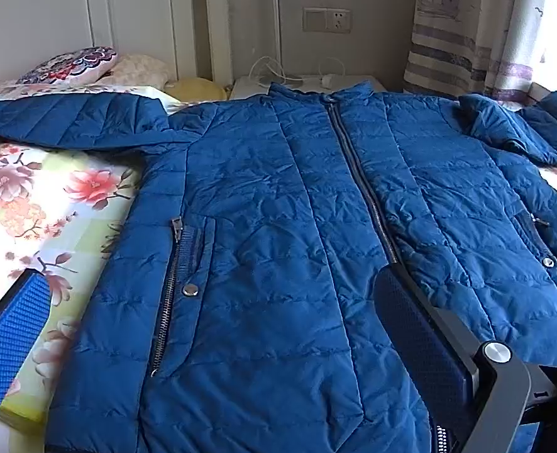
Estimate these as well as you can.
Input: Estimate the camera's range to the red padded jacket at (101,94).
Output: There isn't a red padded jacket in this view.
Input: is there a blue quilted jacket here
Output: yes
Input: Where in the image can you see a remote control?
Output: I don't see a remote control.
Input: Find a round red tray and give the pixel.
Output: I don't see any round red tray in this image.
